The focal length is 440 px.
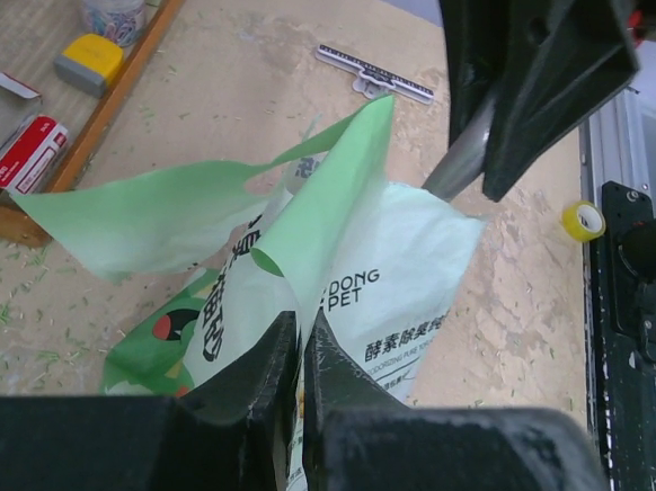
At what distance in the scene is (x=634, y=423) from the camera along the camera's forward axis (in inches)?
17.36

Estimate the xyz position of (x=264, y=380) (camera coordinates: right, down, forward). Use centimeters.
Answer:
(-1.3, 2.7, 8.8)

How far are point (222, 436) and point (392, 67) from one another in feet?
1.825

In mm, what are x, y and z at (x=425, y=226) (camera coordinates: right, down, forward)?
(48, -9, 217)

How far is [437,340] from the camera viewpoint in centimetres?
41.7

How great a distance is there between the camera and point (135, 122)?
1.347 feet

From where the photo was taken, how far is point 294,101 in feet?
1.553

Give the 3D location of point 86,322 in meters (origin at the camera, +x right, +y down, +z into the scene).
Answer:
(-0.187, 0.060, 0.336)

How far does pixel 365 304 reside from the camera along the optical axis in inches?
7.99

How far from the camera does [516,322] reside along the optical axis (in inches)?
17.75

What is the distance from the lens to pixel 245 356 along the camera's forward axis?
102mm

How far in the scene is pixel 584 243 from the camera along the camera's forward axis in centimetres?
52.5

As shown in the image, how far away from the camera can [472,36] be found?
183mm

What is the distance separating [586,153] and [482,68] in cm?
47.8

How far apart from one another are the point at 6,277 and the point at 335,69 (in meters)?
0.386

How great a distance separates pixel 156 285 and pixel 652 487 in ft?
1.639

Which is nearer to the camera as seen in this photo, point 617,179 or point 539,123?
point 539,123

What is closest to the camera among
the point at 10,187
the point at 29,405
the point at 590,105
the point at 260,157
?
the point at 29,405

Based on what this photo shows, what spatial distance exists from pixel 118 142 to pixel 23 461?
0.419 metres

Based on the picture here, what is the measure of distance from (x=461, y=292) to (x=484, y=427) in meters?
0.431

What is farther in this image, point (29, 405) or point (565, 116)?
point (565, 116)

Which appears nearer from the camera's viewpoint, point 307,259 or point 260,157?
point 307,259

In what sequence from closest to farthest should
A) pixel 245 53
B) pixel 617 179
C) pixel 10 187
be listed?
pixel 10 187
pixel 245 53
pixel 617 179
